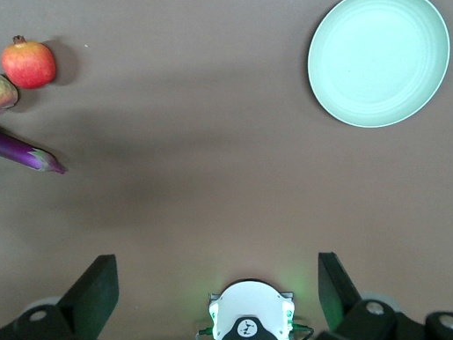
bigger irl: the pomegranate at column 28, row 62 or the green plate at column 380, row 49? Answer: green plate
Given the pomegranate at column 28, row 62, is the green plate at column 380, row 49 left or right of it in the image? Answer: right
